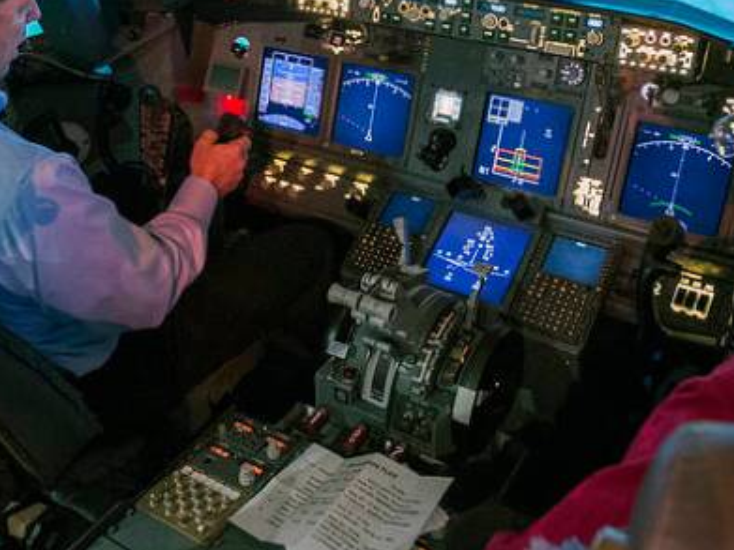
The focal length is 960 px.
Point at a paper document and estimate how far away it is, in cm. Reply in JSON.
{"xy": [342, 515], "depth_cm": 90.8}
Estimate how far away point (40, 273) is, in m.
0.897
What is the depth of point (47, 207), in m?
0.879
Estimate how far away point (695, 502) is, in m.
0.388
